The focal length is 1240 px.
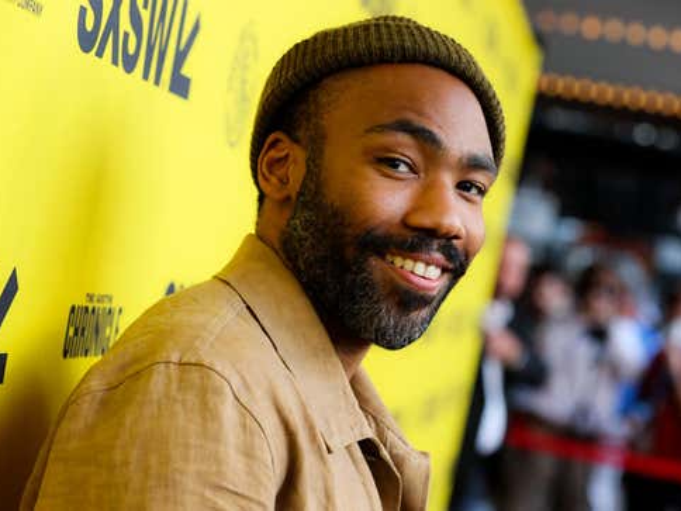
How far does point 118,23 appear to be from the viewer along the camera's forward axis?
166cm

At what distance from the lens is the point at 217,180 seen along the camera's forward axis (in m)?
2.11

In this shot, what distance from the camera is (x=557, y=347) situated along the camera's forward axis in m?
6.85

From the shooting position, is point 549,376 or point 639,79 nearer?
point 549,376

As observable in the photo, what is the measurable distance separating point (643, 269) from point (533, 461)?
25.0 ft

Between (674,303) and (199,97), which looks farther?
(674,303)

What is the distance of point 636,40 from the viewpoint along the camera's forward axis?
9507 mm

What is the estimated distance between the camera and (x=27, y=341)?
1.61 metres

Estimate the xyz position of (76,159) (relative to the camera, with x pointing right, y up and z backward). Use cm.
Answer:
(-34, 12, -162)

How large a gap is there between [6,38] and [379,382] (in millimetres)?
1964

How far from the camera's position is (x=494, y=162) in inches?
72.8

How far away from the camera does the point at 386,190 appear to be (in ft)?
5.36

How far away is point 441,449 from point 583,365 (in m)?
2.12

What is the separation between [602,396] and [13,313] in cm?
560

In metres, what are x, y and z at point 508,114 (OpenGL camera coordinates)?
(0.63, 0.52, -4.61)

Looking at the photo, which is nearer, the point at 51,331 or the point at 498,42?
the point at 51,331

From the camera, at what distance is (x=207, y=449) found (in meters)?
1.30

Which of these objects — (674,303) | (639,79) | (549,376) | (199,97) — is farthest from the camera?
(639,79)

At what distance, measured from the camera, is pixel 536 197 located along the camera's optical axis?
14383mm

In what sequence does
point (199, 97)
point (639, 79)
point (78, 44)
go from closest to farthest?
1. point (78, 44)
2. point (199, 97)
3. point (639, 79)

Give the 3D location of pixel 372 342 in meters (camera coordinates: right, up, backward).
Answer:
(0.04, -0.12, -1.72)

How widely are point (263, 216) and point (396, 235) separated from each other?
24 cm

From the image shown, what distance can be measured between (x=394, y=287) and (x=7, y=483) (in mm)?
575
